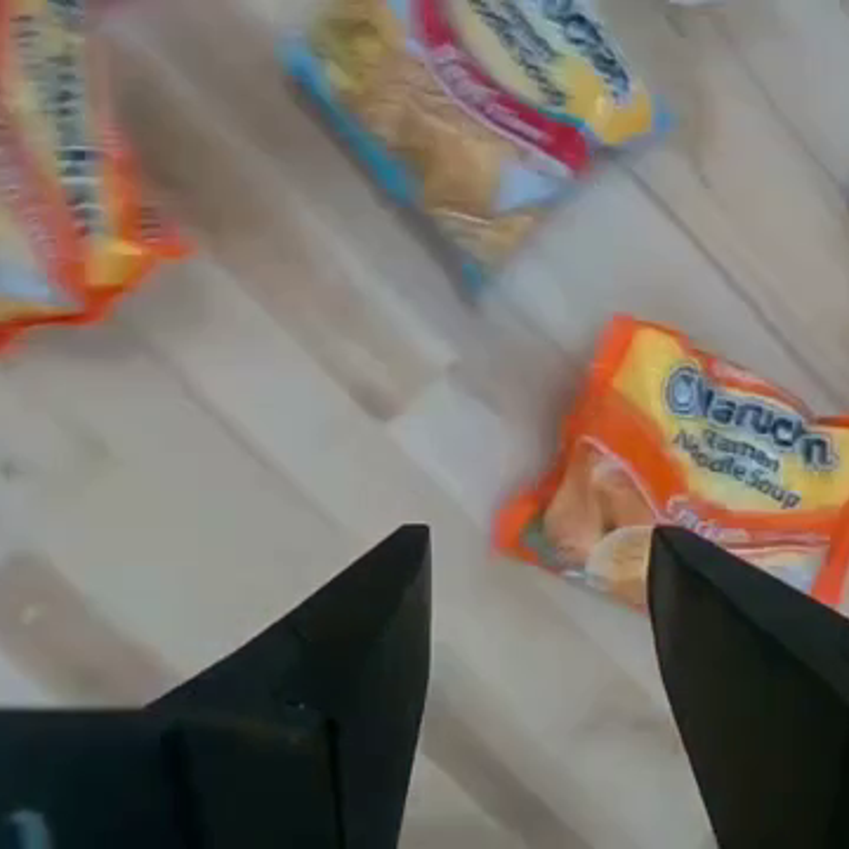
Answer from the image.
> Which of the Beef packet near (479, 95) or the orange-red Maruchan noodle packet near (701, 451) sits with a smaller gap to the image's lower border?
the orange-red Maruchan noodle packet
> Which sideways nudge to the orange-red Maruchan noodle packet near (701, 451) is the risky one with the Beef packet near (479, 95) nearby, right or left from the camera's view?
left
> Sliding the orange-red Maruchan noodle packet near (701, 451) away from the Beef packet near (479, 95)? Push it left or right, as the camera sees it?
right
